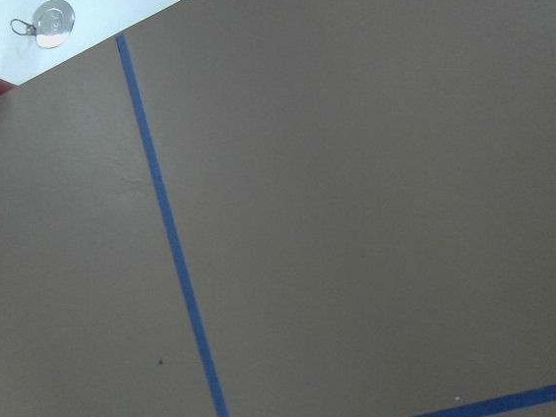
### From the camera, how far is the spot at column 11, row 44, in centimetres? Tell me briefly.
I'd say 62.0 cm.

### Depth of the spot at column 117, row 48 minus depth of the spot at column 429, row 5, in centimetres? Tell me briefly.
Roughly 8.5 cm farther from the camera.

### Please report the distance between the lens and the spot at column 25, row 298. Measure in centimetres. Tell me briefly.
About 45.0 cm.

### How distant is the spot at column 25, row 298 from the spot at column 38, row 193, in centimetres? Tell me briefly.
Estimated: 10.5 cm.

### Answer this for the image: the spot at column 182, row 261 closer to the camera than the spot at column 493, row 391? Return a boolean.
False

